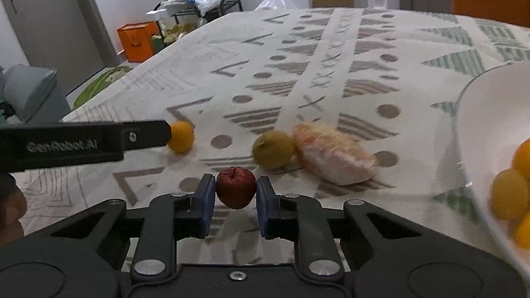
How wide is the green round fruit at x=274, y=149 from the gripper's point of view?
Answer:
Just about 0.028 m.
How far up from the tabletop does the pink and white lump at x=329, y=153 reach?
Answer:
It stands 0.019 m high.
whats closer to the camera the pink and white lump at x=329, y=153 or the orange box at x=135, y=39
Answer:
Going with the pink and white lump.
